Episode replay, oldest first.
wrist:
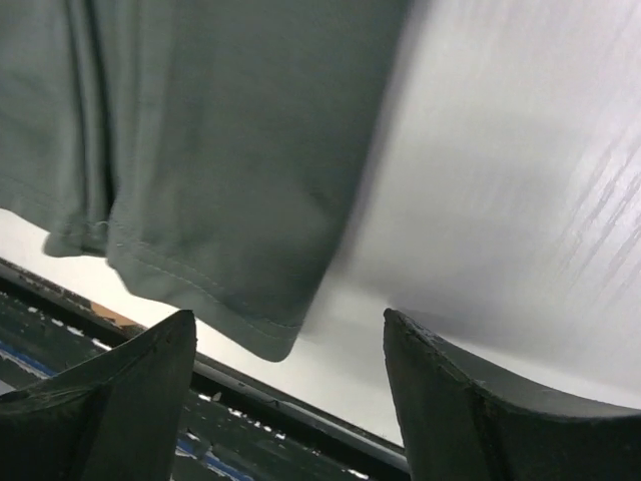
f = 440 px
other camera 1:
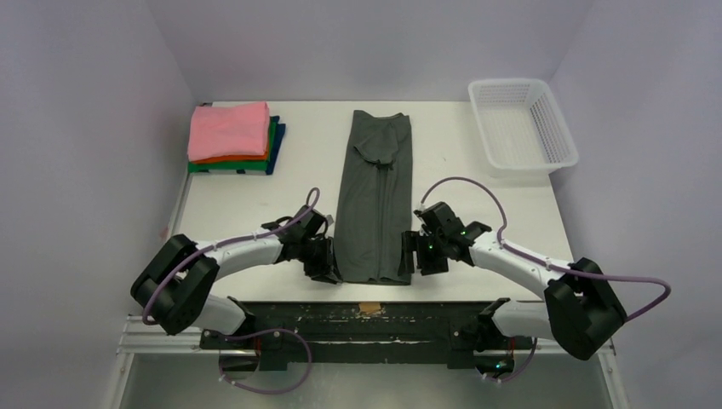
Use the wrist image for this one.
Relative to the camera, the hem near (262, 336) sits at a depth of 157 mm.
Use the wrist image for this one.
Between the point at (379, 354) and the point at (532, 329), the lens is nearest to the point at (532, 329).
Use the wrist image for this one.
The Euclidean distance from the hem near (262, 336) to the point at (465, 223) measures 80 mm.
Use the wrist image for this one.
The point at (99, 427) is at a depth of 73 mm.
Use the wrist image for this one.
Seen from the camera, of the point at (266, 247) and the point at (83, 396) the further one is the point at (266, 247).
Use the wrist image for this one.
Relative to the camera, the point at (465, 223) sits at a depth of 126 mm.
